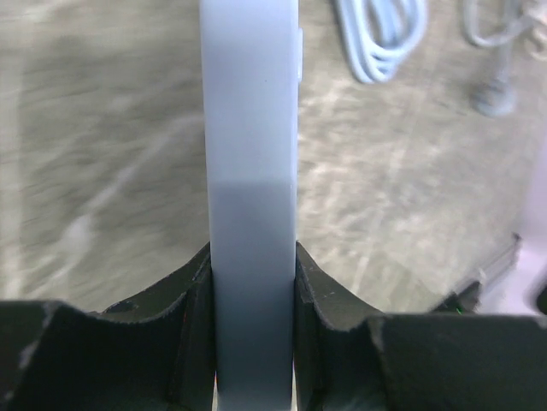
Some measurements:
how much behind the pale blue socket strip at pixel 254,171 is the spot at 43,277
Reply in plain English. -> Estimated 2.6 inches.
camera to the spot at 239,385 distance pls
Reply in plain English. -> It's about 4.4 inches away.
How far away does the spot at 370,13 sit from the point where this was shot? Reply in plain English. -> Somewhere near 9.6 inches.
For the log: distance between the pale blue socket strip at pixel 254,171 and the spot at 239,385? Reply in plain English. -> Around 2.8 inches, point to point.
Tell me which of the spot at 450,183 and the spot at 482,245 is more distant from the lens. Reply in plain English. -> That would be the spot at 482,245.
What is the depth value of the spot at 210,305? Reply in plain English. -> 4.3 inches from the camera.
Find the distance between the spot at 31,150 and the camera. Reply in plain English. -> About 5.7 inches.
